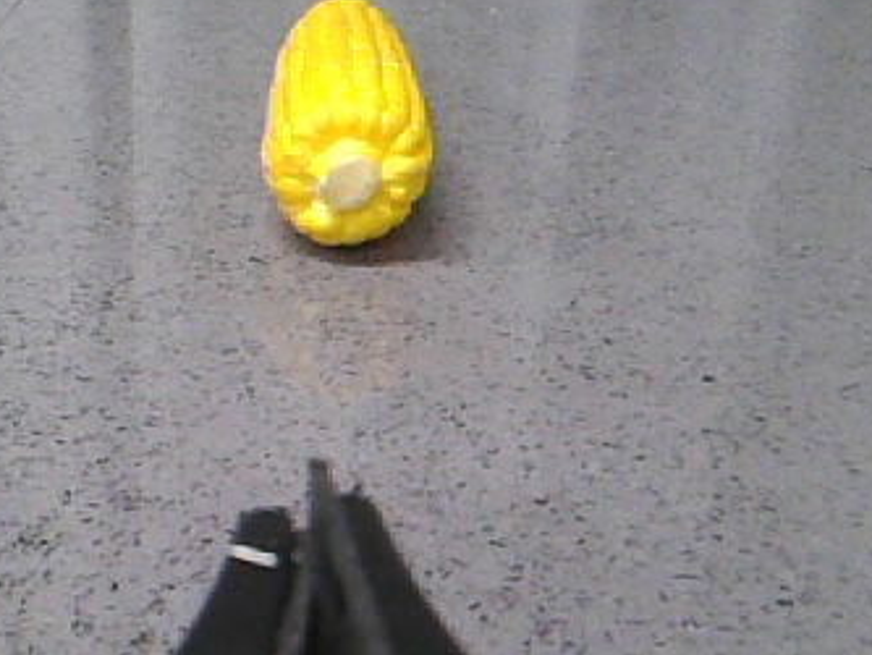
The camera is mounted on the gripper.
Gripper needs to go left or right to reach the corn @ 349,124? Right, as far as I can tell.
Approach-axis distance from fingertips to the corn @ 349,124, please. Around 245 mm forward.
